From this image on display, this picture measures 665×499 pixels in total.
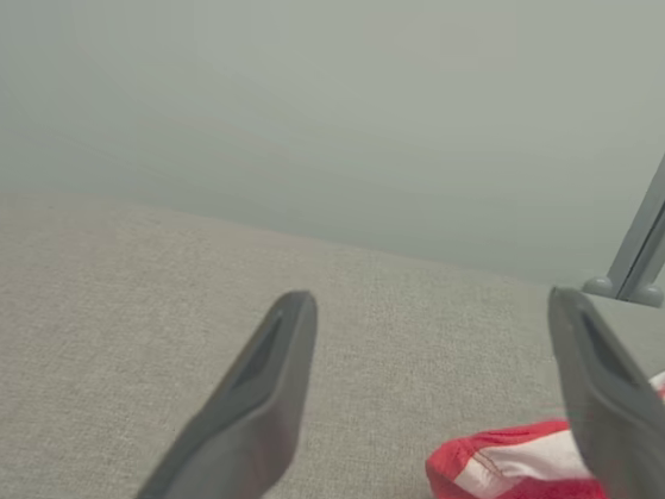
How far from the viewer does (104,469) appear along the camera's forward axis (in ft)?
0.792

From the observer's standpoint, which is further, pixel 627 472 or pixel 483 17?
pixel 483 17

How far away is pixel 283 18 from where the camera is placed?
61.2cm

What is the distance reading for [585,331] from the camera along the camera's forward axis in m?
0.086

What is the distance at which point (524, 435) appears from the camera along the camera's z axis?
0.205 metres

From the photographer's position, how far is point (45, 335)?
30.5cm

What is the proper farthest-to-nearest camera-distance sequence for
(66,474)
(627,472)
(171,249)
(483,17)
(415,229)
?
(415,229) > (483,17) > (171,249) > (66,474) > (627,472)

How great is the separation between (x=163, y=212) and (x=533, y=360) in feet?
0.901

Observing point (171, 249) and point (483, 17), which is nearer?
point (171, 249)

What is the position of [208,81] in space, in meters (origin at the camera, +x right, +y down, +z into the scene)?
(-0.126, -0.176, 0.650)

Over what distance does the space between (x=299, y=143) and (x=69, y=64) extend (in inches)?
9.47

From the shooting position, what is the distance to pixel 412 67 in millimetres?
623

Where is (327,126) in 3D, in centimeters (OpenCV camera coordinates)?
(-0.3, -13.5, 66.1)

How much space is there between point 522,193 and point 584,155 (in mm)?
84

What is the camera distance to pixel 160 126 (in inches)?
26.78

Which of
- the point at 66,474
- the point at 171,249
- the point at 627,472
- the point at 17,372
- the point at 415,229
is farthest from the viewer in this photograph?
the point at 415,229

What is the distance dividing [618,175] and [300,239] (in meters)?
0.429

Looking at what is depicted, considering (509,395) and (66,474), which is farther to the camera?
(509,395)

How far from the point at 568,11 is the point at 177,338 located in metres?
0.512

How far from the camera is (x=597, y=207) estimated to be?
2.202 ft

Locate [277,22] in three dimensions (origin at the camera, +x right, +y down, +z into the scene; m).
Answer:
(-0.053, -0.229, 0.614)

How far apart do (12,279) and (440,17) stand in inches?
17.90

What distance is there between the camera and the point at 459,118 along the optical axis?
64.1cm
